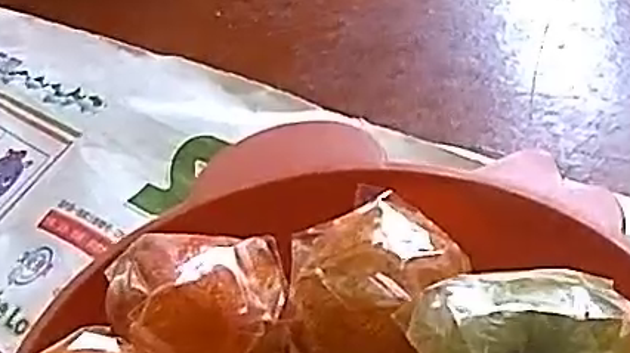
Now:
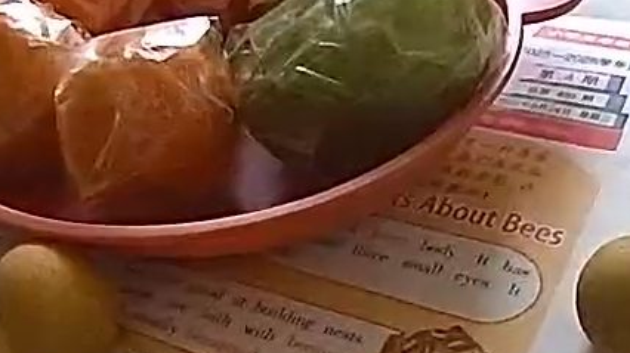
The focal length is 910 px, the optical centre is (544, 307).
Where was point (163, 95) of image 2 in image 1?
out of view
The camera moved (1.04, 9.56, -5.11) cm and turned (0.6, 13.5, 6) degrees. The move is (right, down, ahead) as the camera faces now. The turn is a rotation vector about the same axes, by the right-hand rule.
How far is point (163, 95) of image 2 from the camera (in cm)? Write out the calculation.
Same point in image 1: out of view, so can't triangulate
Depth ≈ 16.0 cm
